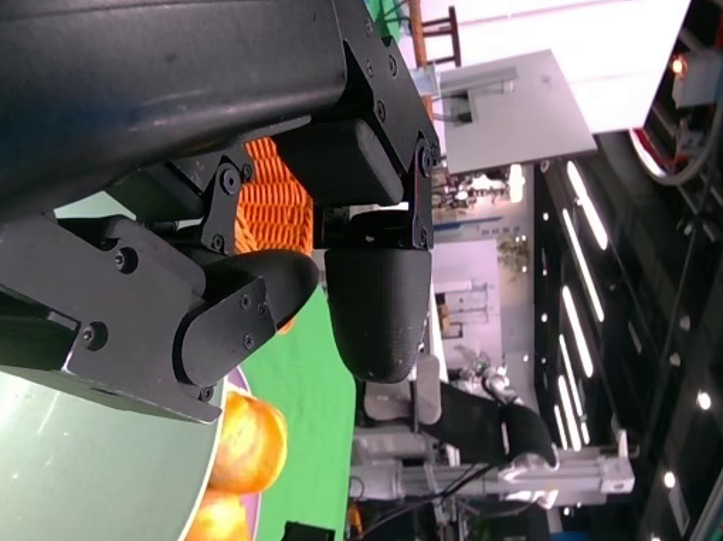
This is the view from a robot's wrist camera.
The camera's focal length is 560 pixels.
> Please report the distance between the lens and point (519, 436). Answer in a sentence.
Point (519, 436) lies at roughly 2.04 m from the camera.
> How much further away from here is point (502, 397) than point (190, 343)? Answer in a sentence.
The additional distance from the camera to point (502, 397), beyond point (190, 343), is 2.10 m.
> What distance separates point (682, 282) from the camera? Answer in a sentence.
The photo places point (682, 282) at a depth of 3.59 m.
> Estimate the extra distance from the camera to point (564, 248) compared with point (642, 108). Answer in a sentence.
The depth of point (564, 248) exceeds that of point (642, 108) by 2.73 m.
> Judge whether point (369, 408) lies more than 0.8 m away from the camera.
yes
